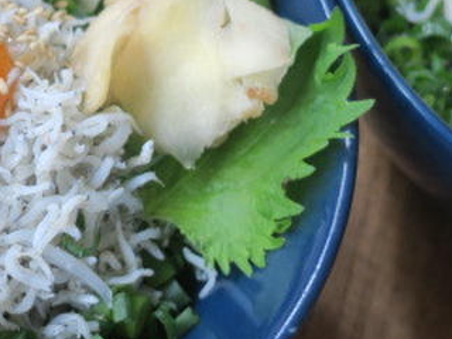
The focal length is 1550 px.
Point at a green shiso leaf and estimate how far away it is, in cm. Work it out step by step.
Position in the image: (262, 160)
Opposite edges: (194, 245), (349, 47)
Apparent span = sqrt((349 - 194)^2 + (245 - 47)^2) = 251 px
Actual span ≈ 4.9 cm
Depth = focal length * actual span / apparent span = 1550 * 4.9 / 251 = 30.3 cm
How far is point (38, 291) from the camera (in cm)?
29.1
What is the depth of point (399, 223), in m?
0.351
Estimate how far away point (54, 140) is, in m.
0.294
